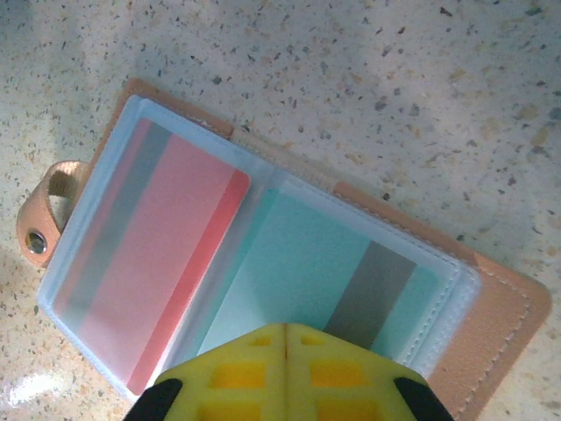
depth of pixel column 188, row 358: 11 cm
nearer item, pixel column 126, row 350 vs pixel column 543, row 390: pixel column 543, row 390
true distance pixel column 272, row 39 to pixel column 126, row 350: 12 cm
line length pixel column 543, row 390 to pixel column 188, row 358: 9 cm
range to pixel column 239, row 267: 10 cm
pixel column 272, row 39 or pixel column 53, row 148 in front: pixel column 272, row 39
camera depth of pixel column 407, row 124: 10 cm
